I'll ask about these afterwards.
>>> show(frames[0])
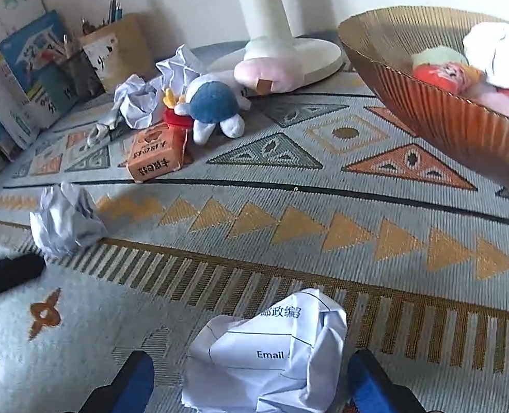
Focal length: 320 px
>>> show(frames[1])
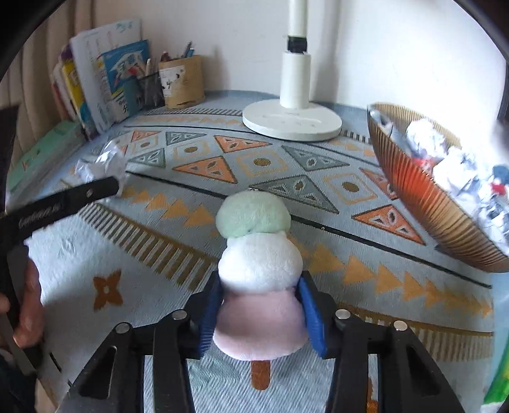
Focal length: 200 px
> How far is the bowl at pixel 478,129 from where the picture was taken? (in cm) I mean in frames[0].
10.8 centimeters
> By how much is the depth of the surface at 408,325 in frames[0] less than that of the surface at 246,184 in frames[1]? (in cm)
7.7 centimeters
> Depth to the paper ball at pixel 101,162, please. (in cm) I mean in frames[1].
15.0 centimeters
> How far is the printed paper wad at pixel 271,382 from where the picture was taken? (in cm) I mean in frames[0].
8.6 centimeters
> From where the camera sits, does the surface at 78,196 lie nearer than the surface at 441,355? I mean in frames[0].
no
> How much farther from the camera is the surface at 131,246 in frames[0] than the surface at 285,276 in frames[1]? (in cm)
9.6 centimeters
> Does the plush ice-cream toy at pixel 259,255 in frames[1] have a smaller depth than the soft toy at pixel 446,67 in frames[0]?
yes
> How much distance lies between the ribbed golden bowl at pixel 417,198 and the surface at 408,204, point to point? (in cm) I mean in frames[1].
2.3 centimeters
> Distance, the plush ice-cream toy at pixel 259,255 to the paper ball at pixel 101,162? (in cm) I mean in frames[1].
17.5 centimeters
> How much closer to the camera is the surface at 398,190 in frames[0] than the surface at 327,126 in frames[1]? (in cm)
8.5 centimeters
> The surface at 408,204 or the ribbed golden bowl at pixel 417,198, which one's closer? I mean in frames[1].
the ribbed golden bowl at pixel 417,198
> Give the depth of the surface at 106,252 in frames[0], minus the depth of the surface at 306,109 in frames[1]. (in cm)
-10.4 centimeters
